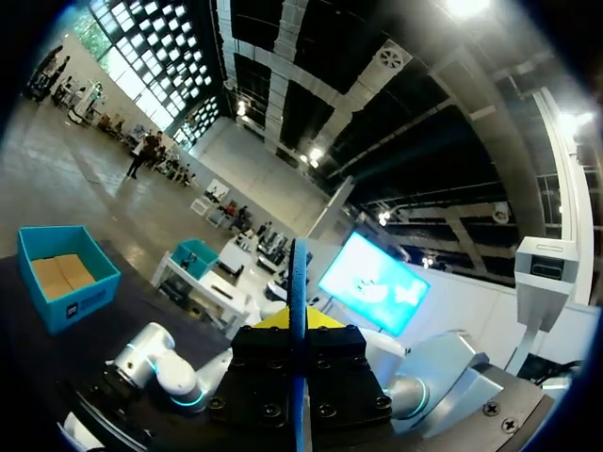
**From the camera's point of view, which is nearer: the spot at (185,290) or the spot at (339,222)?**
That's the spot at (185,290).

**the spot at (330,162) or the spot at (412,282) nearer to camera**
the spot at (412,282)

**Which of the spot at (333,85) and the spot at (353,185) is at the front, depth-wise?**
The spot at (333,85) is in front.

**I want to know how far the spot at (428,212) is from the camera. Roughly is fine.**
Looks like 6.2 meters.

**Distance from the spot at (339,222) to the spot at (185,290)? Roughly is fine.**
Around 7.6 meters, point to point.

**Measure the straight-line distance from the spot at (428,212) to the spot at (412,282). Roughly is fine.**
My estimate is 5.9 meters.

